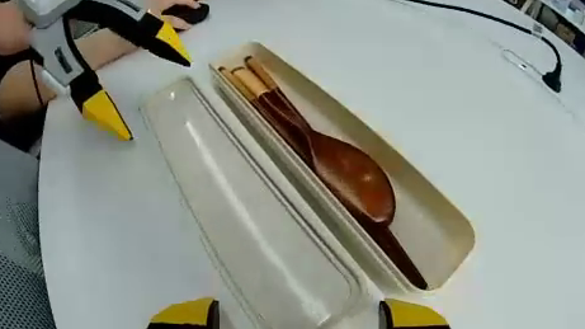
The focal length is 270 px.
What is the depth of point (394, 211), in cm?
13.8
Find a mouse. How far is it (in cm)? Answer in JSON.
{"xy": [192, 14], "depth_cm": 30.2}
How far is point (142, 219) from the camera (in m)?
0.16
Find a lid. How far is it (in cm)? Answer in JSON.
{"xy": [289, 273], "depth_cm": 13.5}
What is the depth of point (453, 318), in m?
0.12
